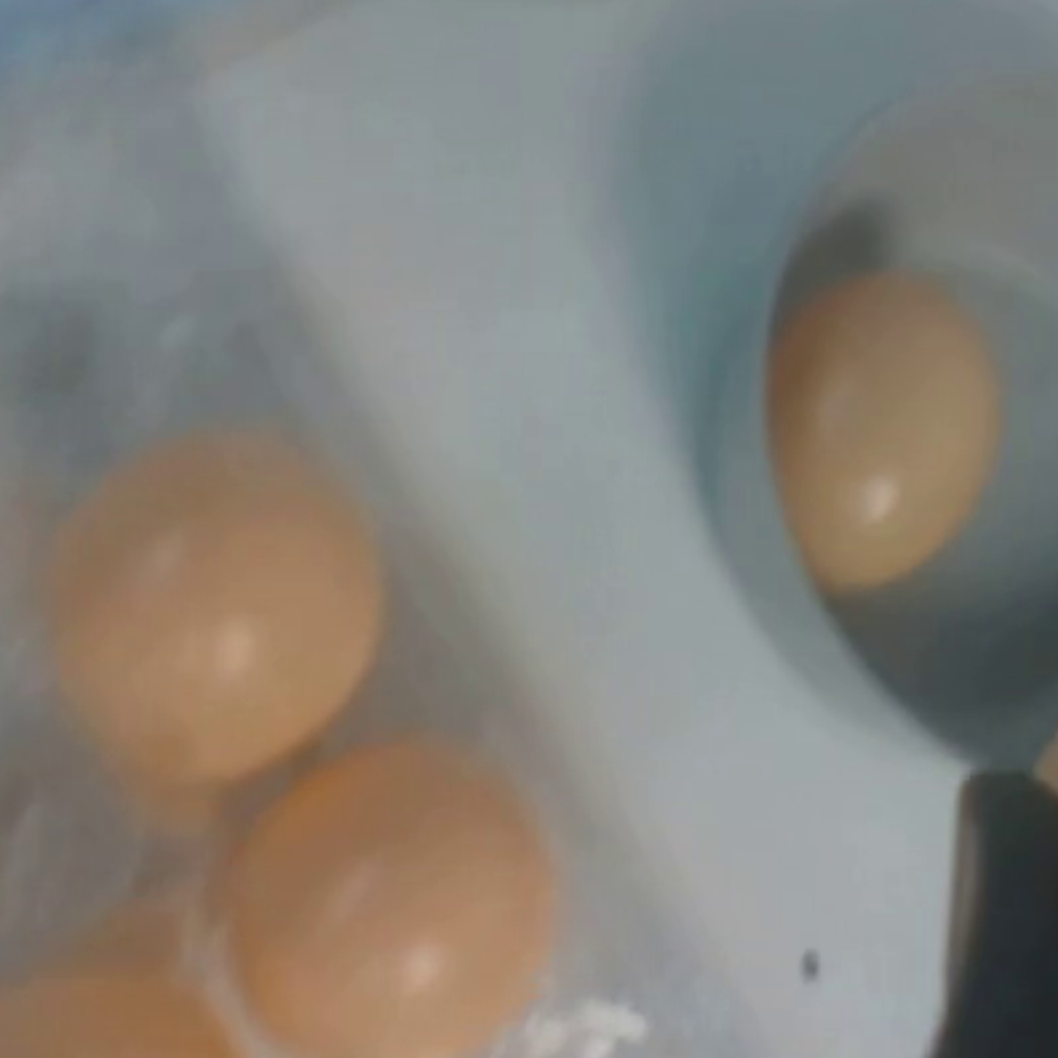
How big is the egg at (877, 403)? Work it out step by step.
Physical span: about 4.7 cm
Opposite edges: (839, 287), (929, 556)
Apparent span = sqrt((929 - 839)^2 + (556 - 287)^2) = 284 px
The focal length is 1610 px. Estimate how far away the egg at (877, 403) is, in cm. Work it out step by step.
Depth = focal length * physical span / apparent span = 1610 * 4.7 / 284 = 26.6 cm
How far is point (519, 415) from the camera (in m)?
0.277
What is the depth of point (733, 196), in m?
0.301
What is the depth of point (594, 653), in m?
0.274
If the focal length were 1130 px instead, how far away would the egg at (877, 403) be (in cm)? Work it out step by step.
Depth = focal length * physical span / apparent span = 1130 * 4.7 / 284 = 18.7 cm
